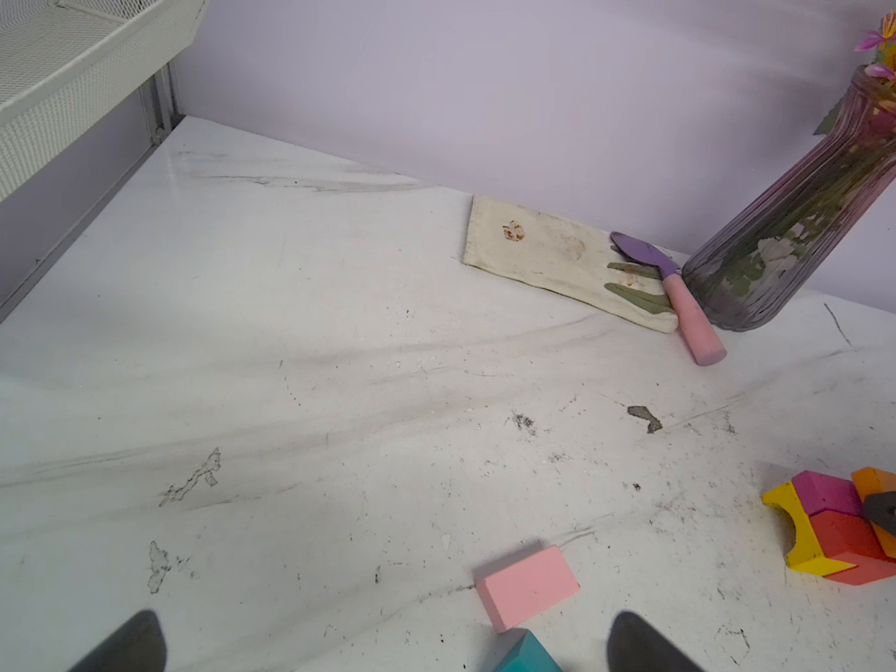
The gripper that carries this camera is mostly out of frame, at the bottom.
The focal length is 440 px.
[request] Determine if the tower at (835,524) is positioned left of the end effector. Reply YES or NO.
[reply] NO
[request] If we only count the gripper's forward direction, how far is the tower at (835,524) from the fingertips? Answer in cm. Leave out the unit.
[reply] 17.6
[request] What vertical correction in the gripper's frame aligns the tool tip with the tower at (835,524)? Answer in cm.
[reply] 13.5 down
